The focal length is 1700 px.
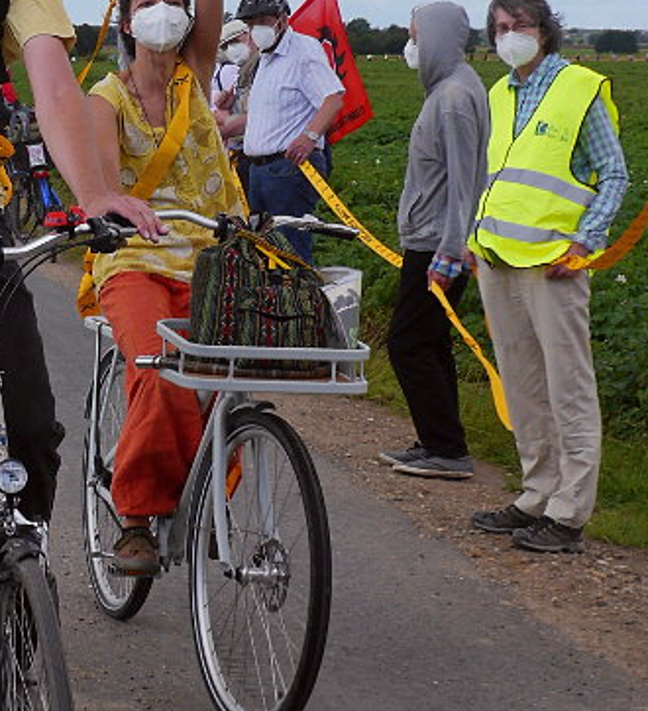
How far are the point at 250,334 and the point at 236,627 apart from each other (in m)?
0.94

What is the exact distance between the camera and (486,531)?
23.9 feet

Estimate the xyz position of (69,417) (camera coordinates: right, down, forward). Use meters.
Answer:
(-1.35, 0.33, 8.99)

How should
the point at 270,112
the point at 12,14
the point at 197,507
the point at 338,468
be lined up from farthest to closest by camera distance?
the point at 270,112 → the point at 338,468 → the point at 197,507 → the point at 12,14

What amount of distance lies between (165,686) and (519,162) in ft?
9.19

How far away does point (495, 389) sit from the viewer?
23.6ft

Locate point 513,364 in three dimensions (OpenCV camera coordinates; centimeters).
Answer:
(80, 4, 728)

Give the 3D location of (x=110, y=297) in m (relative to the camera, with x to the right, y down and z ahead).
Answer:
(-0.68, -0.18, 5.36)

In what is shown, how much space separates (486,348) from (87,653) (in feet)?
19.1

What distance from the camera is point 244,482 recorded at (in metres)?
4.94

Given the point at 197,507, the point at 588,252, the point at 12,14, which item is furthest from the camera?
the point at 588,252

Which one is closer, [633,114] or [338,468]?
[338,468]

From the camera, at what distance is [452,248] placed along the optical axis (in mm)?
7685

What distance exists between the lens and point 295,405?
953cm

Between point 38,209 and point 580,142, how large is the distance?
12443mm

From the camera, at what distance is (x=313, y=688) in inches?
190

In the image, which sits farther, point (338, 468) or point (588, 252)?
point (338, 468)

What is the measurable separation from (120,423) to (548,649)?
166 cm

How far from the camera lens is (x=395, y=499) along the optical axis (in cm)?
781

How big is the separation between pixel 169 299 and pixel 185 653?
119 centimetres

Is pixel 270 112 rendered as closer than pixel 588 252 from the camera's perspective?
No

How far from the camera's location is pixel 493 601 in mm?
6303

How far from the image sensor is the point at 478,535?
23.8 ft
